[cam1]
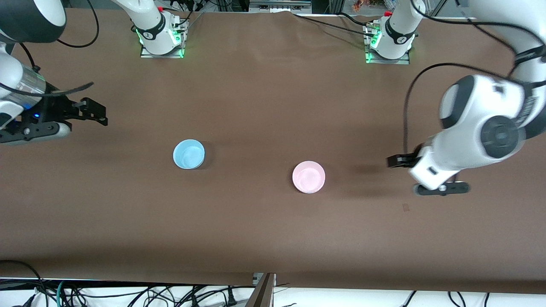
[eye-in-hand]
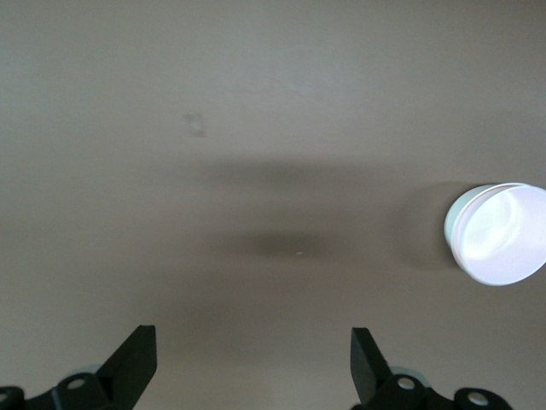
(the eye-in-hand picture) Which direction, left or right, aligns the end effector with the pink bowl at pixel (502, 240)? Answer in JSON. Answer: {"estimate": "right"}
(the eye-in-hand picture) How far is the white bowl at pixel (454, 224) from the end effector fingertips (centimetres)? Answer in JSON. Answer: {"estimate_cm": 33.8}
